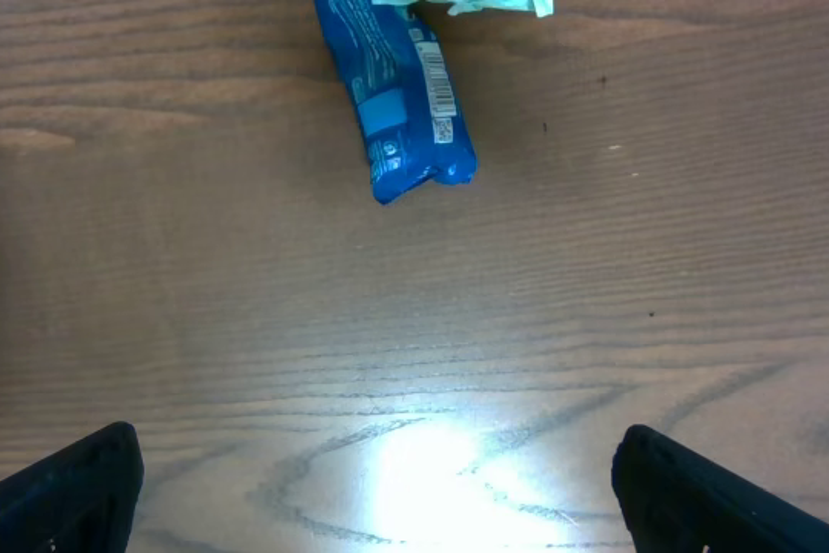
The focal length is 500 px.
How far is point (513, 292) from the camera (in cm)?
27.0
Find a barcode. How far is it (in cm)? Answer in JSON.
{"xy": [433, 63], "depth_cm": 23.2}
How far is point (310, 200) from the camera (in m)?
0.271
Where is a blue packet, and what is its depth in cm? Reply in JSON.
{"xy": [381, 40], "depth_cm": 23.3}
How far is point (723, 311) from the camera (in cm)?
26.6
